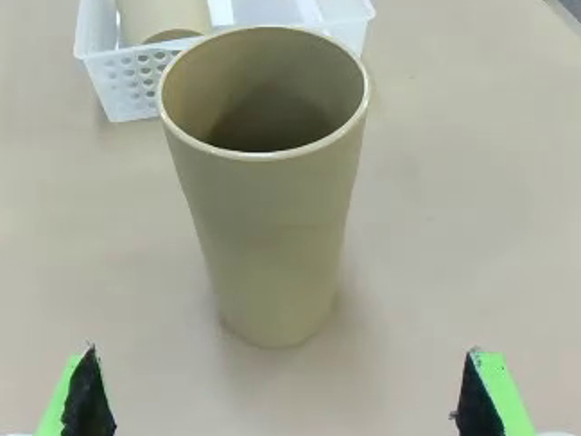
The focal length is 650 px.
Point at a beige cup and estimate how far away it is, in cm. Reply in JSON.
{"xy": [262, 104], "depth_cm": 31.0}
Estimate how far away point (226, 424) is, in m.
0.32
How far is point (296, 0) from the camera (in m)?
0.59
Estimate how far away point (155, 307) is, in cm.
37.1
